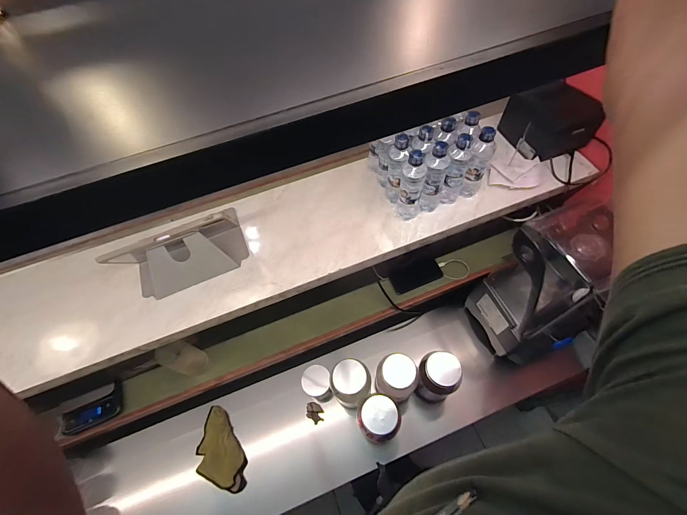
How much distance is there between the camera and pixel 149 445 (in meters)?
1.16

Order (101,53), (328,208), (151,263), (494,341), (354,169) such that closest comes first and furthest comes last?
(101,53)
(151,263)
(328,208)
(354,169)
(494,341)

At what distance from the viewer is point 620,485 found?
0.484 ft

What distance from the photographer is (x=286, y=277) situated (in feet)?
2.46

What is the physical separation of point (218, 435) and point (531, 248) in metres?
1.03

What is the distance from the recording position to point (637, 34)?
215mm

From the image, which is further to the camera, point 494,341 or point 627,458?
point 494,341

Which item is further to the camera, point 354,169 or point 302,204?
point 354,169

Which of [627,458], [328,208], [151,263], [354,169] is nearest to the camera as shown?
[627,458]

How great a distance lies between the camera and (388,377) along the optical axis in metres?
0.84

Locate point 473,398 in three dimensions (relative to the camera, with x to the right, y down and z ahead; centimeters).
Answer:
(54.7, 59.2, 129.9)

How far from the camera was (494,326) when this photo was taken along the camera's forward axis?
3.205ft

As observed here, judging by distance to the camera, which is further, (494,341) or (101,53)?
(494,341)

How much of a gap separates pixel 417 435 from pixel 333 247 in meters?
1.11

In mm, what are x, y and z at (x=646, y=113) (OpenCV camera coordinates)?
(186, -89, 190)

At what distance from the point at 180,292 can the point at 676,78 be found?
0.84 metres

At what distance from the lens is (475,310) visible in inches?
41.81

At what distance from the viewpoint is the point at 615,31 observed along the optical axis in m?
0.23

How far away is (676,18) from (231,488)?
48.21 inches

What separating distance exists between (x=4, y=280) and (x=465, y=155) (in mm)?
1120

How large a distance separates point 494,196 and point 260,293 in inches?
25.31

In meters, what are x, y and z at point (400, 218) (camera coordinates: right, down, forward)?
(0.147, -0.100, 0.798)

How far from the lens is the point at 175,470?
116.8cm
